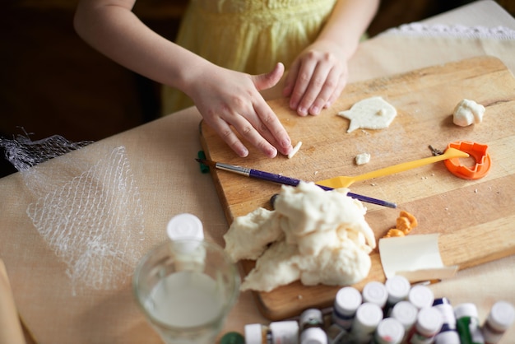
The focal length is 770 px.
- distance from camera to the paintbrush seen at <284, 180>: 66.2 centimeters
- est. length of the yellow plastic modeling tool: 13.1 centimeters
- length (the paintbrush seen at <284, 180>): 18.0 centimeters
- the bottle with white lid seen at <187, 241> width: 2.4 centimeters
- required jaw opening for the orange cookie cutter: 4.2 centimeters
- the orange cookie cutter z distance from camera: 69.2 centimeters
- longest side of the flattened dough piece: 5.4 centimeters
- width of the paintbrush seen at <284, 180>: 0.6 centimeters
